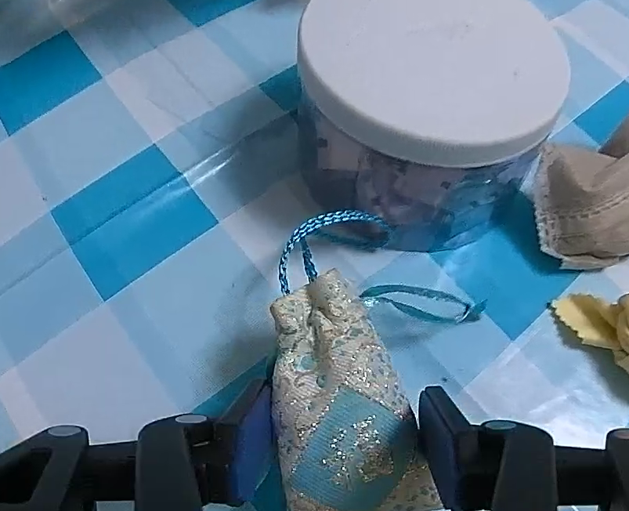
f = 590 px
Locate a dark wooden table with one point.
No dark wooden table in view, so I can't say.
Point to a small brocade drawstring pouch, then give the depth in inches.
(325, 351), 6 inches
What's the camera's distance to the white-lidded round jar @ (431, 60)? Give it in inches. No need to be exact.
7 inches
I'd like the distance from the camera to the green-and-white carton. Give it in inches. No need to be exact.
I don't see the green-and-white carton anywhere in the frame.
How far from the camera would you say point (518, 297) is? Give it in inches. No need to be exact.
8 inches
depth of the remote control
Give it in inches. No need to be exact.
This photo doesn't show any remote control.
